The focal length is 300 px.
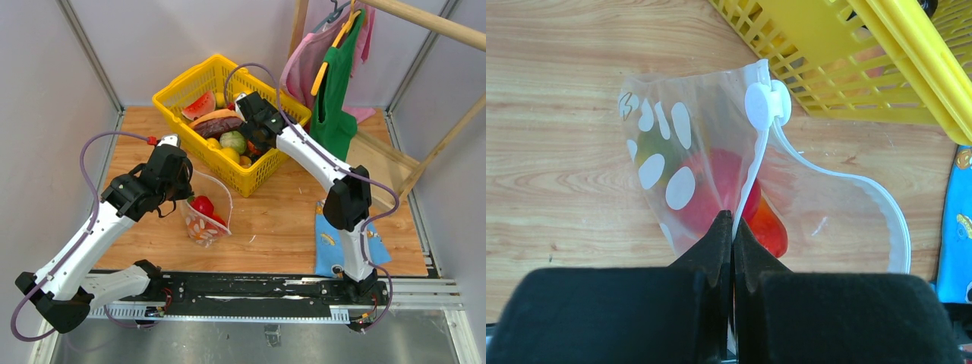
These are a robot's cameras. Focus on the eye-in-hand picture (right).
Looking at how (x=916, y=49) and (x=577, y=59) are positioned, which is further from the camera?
(x=577, y=59)

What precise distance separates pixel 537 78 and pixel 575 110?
0.051 meters

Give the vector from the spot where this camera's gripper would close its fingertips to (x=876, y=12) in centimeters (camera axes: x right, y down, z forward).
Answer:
(7.5, -10.8, 0.3)

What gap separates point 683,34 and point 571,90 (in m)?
0.145

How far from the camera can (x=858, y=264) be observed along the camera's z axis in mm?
435

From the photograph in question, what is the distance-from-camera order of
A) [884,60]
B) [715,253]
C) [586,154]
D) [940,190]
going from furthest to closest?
[940,190], [586,154], [884,60], [715,253]

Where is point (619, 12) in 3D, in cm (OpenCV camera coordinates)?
(-13.1, -19.7, 33.5)

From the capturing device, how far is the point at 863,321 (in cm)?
3.1

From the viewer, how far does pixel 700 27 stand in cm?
35.4

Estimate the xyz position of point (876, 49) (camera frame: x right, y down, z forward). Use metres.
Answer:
(0.095, -0.089, 0.194)

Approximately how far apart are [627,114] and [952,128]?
0.305 meters

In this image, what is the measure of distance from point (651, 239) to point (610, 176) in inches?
3.59

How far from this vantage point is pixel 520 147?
1.077ft

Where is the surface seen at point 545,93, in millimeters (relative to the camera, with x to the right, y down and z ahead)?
(-211, -103, 328)

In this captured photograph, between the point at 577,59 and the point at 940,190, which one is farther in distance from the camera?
the point at 940,190

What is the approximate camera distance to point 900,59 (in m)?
0.168

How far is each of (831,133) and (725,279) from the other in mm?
365

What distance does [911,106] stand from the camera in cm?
22.2

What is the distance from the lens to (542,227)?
342 millimetres

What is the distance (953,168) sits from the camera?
449mm

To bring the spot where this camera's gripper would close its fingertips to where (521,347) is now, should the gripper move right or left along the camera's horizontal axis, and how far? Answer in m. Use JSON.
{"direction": "left", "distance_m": 0.020}

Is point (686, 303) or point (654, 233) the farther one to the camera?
point (654, 233)

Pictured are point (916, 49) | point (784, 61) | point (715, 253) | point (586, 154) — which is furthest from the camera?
point (586, 154)

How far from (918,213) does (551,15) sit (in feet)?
1.794

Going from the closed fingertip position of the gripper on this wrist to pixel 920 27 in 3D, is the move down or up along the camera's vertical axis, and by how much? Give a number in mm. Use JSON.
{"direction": "up", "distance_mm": 97}

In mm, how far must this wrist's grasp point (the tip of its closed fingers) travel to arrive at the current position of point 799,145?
271

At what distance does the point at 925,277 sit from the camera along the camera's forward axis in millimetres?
463
